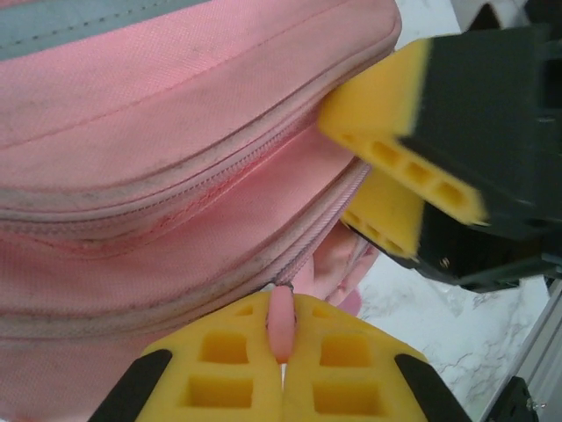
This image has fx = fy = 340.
Query: Which sits in front relative to the camera, the surface at (374,244) or the surface at (484,182)?
Result: the surface at (484,182)
Query: In this picture, how far from the camera is the surface at (63,117)?
Result: approximately 8.4 centimeters
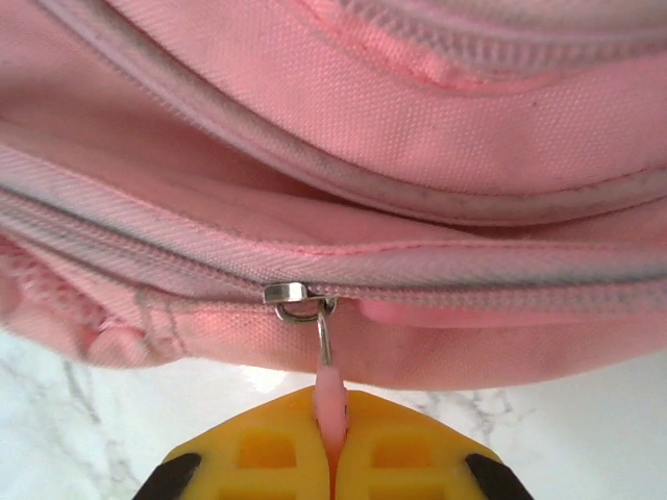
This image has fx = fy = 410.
Query: Which sits in front relative to the camera, the surface at (529,410) or the surface at (263,420)?
Result: the surface at (263,420)
Query: In this picture, how far from the camera is the surface at (43,381)?
Result: approximately 17.6 centimeters
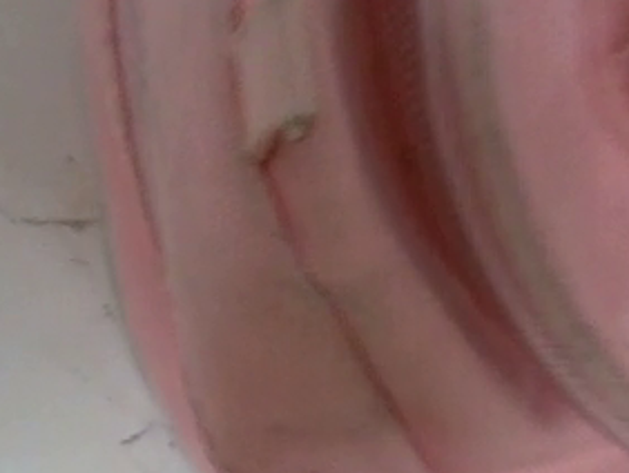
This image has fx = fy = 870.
Query: Which sits in front relative to the camera, the surface at (123,404) or the surface at (469,346)?
Result: the surface at (469,346)
Query: In this picture, how far from the camera is the surface at (328,346)?
Result: approximately 13.2 centimeters
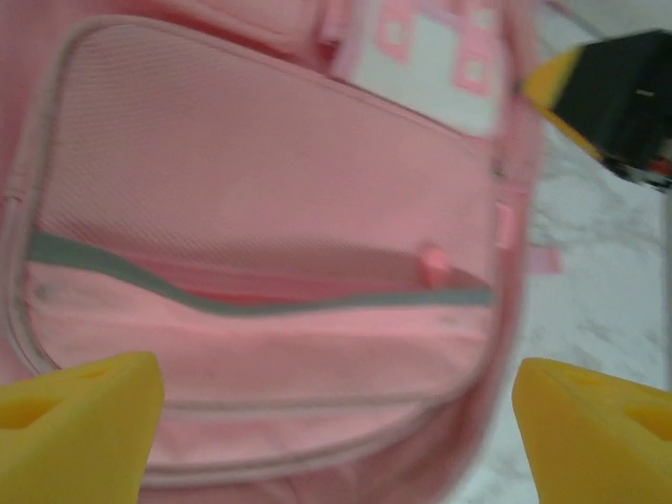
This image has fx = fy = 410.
Query: Which sits in front relative to the camera, the surface at (308,186) or the surface at (487,481)?
Result: the surface at (308,186)
Query: In this picture, how far from the camera is the surface at (269,214)?
Result: approximately 18.1 centimeters
